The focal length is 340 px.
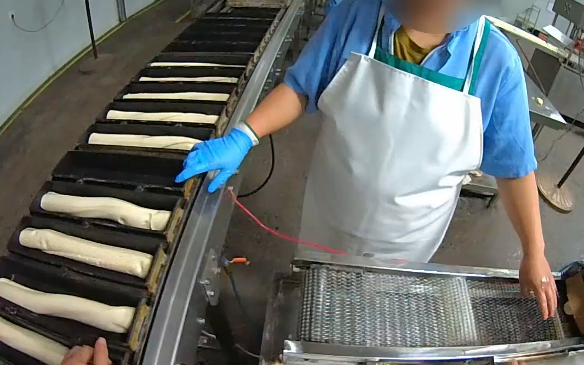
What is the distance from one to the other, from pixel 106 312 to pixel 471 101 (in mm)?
746

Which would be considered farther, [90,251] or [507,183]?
[507,183]

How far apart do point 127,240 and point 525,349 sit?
857 millimetres

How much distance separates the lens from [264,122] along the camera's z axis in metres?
0.755

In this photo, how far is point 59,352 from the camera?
0.405 metres

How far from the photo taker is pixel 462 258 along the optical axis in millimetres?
1744

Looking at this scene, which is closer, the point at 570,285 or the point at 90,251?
the point at 90,251

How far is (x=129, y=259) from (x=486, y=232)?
68.76 inches

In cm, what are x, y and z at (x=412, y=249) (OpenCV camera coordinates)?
(31.5, 17.4, 83.2)

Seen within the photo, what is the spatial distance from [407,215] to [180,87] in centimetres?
74.8

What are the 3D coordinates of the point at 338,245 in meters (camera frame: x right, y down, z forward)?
(0.120, 0.164, 0.861)

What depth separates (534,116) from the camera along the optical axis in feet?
4.705

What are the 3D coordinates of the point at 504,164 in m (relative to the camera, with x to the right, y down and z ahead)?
(0.435, -0.044, 0.596)

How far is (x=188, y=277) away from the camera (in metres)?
0.592

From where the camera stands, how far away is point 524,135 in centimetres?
55.5

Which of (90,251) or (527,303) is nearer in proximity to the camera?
(90,251)

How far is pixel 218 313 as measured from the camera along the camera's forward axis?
107.9 centimetres

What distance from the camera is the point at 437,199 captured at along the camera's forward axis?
677mm

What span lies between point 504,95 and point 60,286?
903 millimetres

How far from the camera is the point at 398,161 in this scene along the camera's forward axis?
0.629 meters

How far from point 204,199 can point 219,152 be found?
0.111 meters
